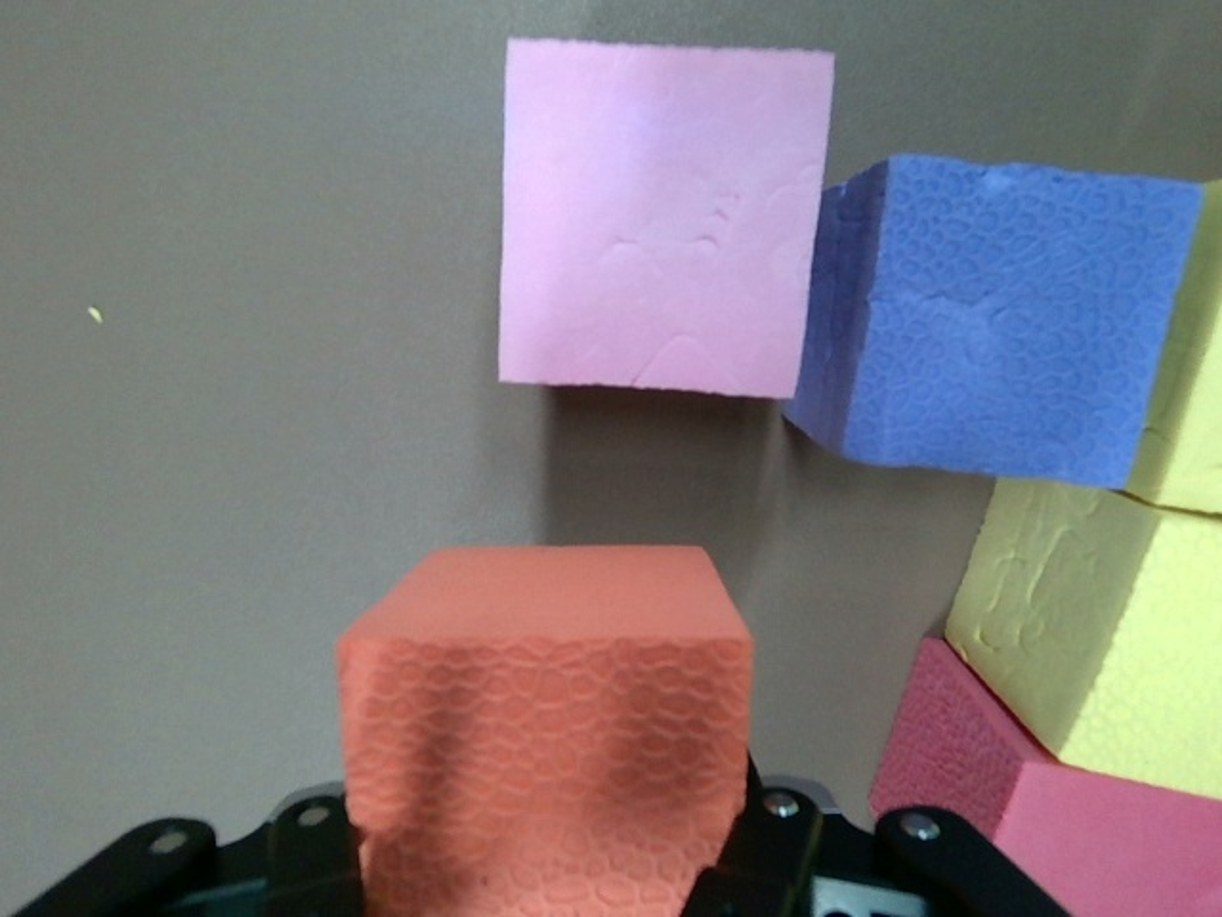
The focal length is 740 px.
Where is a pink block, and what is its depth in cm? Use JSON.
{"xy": [663, 167], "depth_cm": 13.2}
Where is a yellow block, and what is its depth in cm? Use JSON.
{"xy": [1089, 602], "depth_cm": 16.0}
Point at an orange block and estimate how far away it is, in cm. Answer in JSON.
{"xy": [545, 702], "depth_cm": 10.1}
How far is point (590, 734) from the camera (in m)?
0.102
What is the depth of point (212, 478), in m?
0.215
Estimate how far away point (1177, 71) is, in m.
0.183
